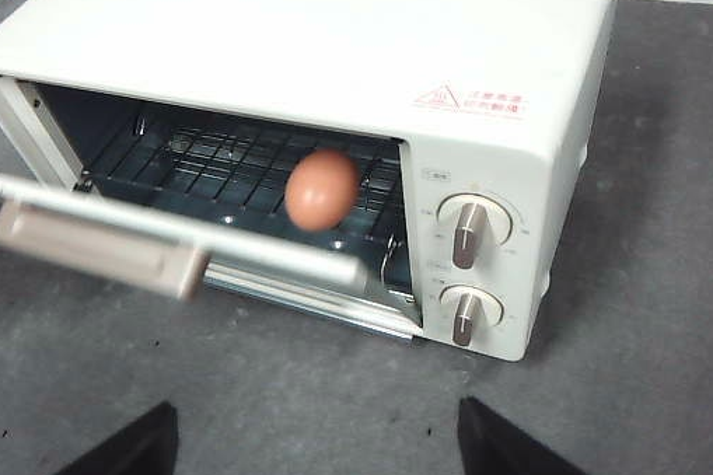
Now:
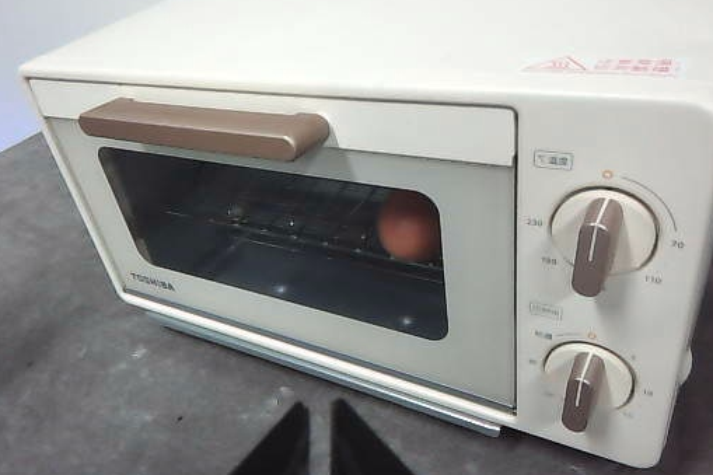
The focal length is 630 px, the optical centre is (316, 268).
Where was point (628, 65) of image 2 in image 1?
[489, 101]
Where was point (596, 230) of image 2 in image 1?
[466, 232]
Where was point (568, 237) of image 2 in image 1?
[450, 224]
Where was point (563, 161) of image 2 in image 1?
[443, 177]
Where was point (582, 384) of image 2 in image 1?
[464, 319]
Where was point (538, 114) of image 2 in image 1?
[423, 146]
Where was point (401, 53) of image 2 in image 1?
[315, 68]
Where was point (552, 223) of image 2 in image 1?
[439, 213]
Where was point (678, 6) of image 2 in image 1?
[538, 16]
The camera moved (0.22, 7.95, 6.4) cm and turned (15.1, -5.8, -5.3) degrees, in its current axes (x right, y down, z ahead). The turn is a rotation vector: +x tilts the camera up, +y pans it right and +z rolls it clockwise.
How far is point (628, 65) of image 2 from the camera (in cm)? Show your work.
Match in image 1: (489, 101)
Lens distortion: small
Without the rotation = (489, 101) rotated by (-15.1, 5.8, 5.3) degrees = (561, 288)
Disparity in y = 288 - 65 = 223 px
Pixels from centre = 288 - 268 = 20 px
Depth = (focal length · move down - pixels from centre · move ahead) / disparity = (630 · 7.95 - 20 · 6.4) / 223 = (5008.5 - 128) / 223 = 4880.5 / 223 = 21.9 cm
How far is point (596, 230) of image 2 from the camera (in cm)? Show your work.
Match in image 1: (466, 232)
Lens distortion: small
Without the rotation = (466, 232) rotated by (-15.1, 5.8, 5.3) degrees = (535, 419)
Disparity in y = 419 - 230 = 189 px
Pixels from centre = 419 - 268 = 151 px
Depth = (focal length · move down - pixels from centre · move ahead) / disparity = (630 · 7.95 - 151 · 6.4) / 189 = (5008.5 - 966.4) / 189 = 4042.1 / 189 = 21.4 cm
